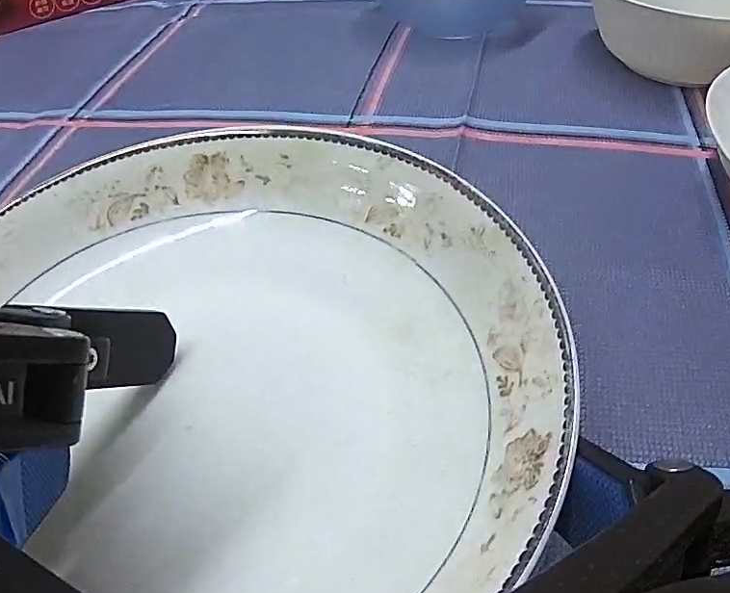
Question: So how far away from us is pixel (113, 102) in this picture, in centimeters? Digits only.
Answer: 35.0

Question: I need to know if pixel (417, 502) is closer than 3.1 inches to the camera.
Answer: Nope.

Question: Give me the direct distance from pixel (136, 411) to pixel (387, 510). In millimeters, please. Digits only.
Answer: 61

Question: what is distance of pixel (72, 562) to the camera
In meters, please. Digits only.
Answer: 0.127

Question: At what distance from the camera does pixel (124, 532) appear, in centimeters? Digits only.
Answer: 13.3

